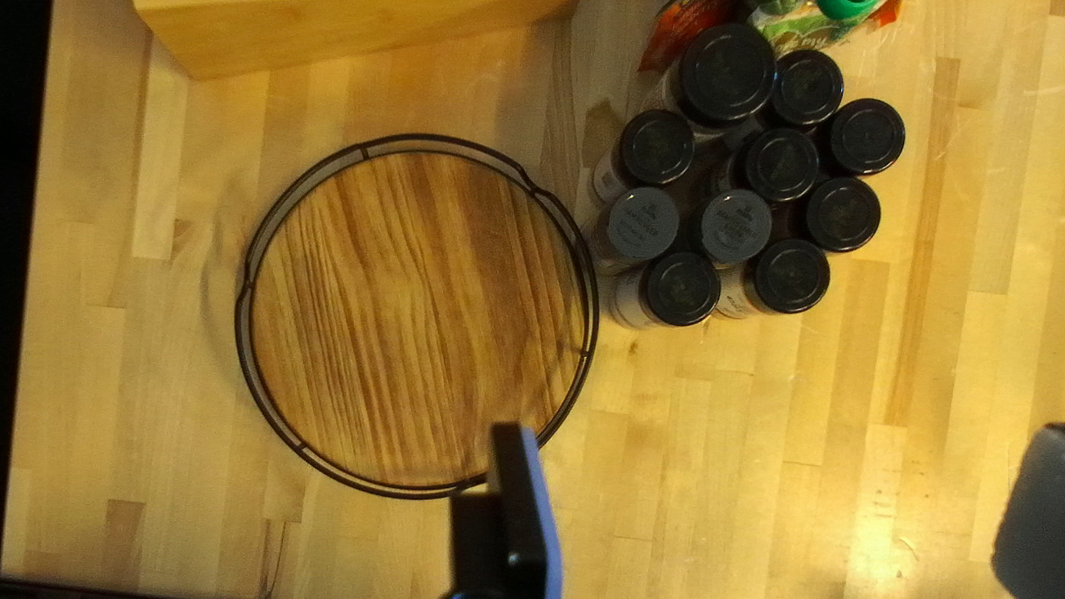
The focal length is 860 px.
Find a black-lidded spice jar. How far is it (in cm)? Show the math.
Pixel: (663, 295)
Edges: (662, 257), (666, 326)
Size in the image = √((666 - 662)² + (326 - 257)²) = 69 px
Actual size ≈ 4.0 cm
Distance from the camera = focal length · actual size / size in the image = 860 · 4.0 / 69 = 49.9 cm
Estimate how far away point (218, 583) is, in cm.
62.4
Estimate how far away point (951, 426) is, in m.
0.609
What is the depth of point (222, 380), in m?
0.616
